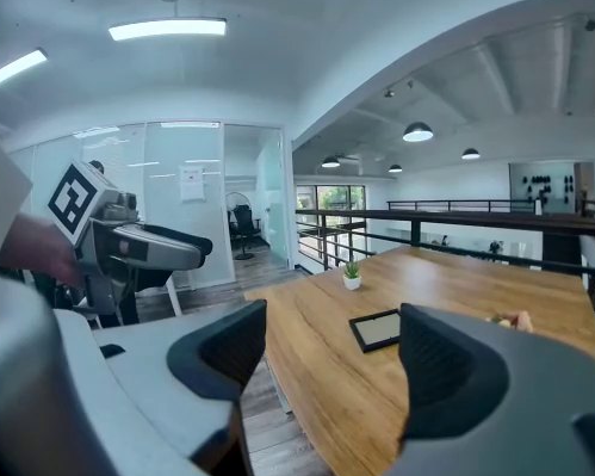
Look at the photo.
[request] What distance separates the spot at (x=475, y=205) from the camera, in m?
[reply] Its depth is about 3.689 meters.
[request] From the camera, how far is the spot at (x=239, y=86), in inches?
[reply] Somewhere near 83.7 inches.
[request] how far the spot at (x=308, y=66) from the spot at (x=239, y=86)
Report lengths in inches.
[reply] It's about 42.1 inches.
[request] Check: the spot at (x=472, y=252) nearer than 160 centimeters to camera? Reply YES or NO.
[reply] YES
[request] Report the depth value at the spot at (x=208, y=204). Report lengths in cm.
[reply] The spot at (x=208, y=204) sits about 240.7 centimeters away.
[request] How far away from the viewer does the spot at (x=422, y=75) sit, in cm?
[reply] Looks like 198.8 centimeters.
